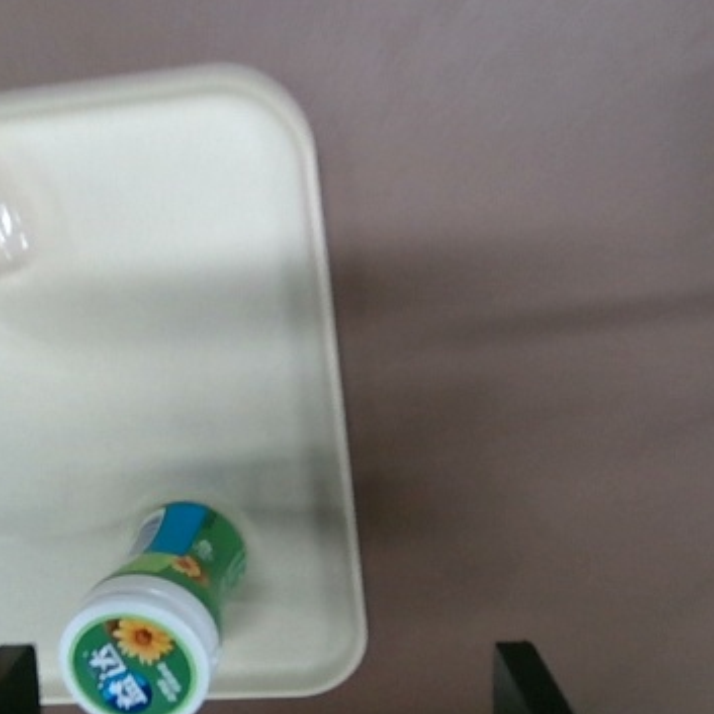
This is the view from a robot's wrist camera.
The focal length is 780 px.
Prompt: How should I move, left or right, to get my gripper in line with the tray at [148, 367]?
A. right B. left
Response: B

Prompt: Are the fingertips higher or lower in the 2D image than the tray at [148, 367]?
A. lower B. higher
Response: A

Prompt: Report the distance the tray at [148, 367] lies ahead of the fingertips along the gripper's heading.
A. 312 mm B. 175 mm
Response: B

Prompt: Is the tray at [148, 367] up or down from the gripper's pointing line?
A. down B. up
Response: B

